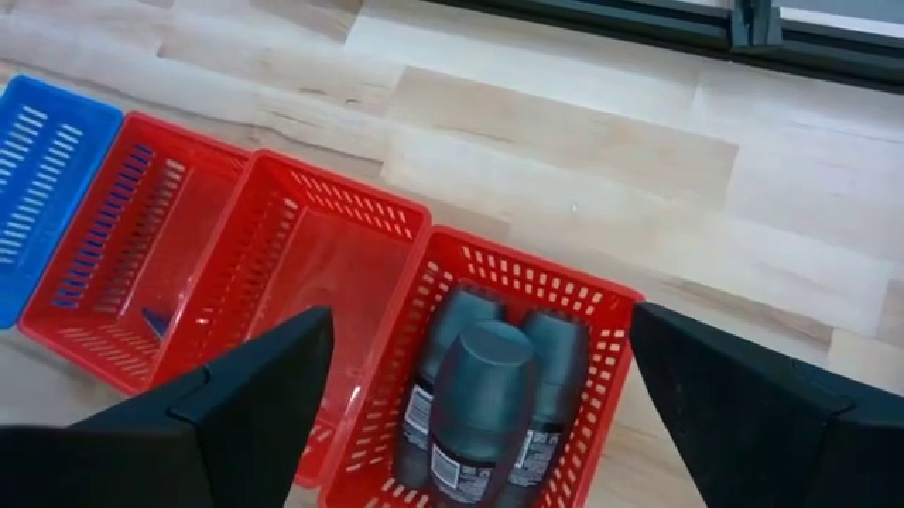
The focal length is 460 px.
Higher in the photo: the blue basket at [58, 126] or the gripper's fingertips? the blue basket at [58, 126]
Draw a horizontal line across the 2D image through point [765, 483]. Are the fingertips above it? yes
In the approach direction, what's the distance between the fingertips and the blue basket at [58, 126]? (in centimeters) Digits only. 25.5
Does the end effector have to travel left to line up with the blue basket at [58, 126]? yes
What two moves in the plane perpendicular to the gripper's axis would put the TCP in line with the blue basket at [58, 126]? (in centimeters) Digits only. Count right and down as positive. [-30.4, -2.5]
